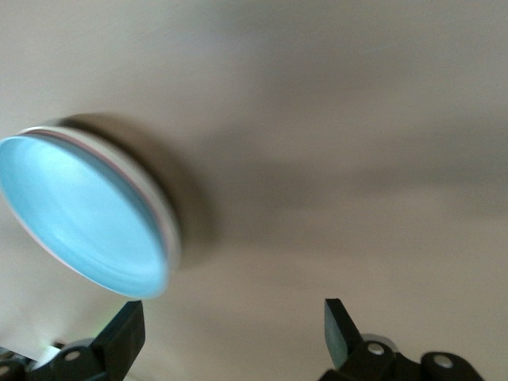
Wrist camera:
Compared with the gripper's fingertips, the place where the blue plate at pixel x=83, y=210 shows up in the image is higher.
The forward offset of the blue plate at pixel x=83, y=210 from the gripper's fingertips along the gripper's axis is 15.8 cm.
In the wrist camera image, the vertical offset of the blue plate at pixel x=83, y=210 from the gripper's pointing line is 2.2 cm up.
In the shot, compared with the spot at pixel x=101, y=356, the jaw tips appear higher.
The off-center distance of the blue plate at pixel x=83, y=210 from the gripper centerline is 16.7 cm to the left.
